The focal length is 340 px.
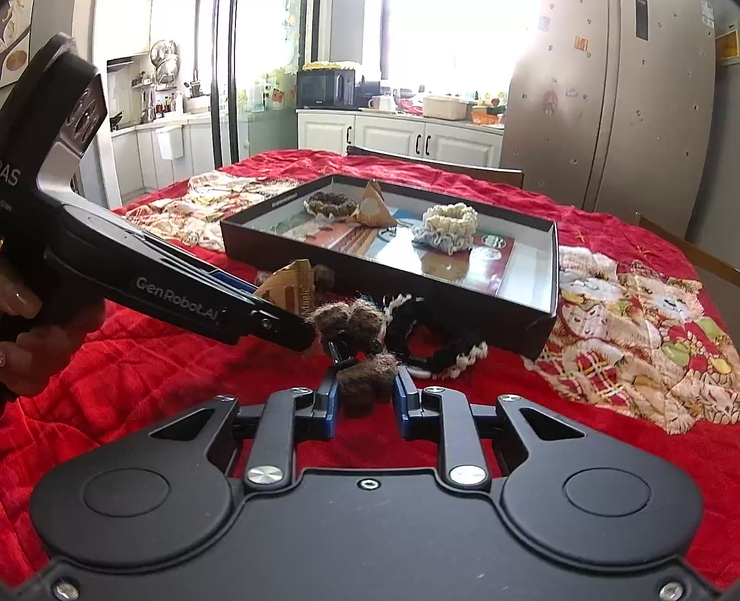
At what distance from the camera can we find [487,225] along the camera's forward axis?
40.8 centimetres

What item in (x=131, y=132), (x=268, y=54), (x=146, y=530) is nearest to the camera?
(x=146, y=530)

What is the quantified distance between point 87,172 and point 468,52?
2.22 meters

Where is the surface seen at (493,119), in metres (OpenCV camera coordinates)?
(0.690, -0.944, 1.641)

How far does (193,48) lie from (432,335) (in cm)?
413.8

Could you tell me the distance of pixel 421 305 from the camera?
9.39 inches

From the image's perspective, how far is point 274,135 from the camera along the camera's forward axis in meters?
2.17

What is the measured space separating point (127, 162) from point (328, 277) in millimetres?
3856

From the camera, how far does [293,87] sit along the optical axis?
2083mm

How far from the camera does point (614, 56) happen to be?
82.6 centimetres

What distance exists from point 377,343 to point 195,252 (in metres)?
0.29

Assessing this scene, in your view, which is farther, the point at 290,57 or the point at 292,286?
the point at 290,57

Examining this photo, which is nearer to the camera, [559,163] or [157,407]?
[157,407]

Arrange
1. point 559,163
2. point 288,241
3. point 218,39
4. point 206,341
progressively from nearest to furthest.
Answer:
1. point 206,341
2. point 288,241
3. point 559,163
4. point 218,39

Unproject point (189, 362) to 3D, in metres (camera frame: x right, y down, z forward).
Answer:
(-0.124, 0.050, 0.215)

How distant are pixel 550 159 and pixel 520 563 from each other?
1.48 m

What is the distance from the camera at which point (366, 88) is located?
75.15 inches

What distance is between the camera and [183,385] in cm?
19.5

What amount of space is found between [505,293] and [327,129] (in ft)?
6.67

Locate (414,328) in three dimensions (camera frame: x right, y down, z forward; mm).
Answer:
(34, 27, 245)

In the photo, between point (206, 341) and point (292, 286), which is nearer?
point (292, 286)

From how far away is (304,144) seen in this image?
2.15 meters

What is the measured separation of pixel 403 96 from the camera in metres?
1.95
